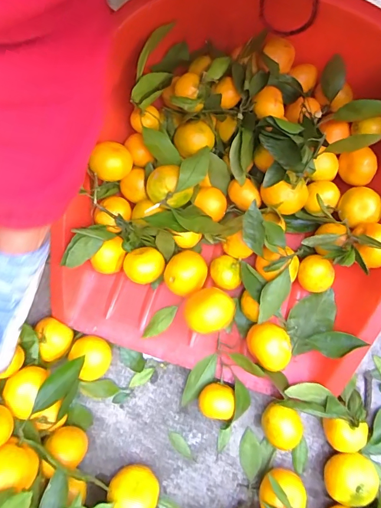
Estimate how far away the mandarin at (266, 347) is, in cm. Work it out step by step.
Endpoints: (269, 322), (269, 371)
True size ≈ 6.3 cm
Size in pixels = 371 − 322 = 49 px
Focal length ≈ 390 px
Distance = focal length × true size ÷ size in pixels = 390 × 6.3 ÷ 49 = 50.1 cm
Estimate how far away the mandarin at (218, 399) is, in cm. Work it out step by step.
Endpoints: (216, 382), (216, 420)
True size ≈ 4.9 cm
Size in pixels = 420 − 382 = 38 px
Distance = focal length × true size ÷ size in pixels = 390 × 4.9 ÷ 38 = 50.3 cm
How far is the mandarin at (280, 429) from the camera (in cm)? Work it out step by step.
Endpoints: (280, 404), (280, 450)
True size ≈ 5.8 cm
Size in pixels = 450 − 404 = 46 px
Distance = focal length × true size ÷ size in pixels = 390 × 5.8 ÷ 46 = 49.2 cm
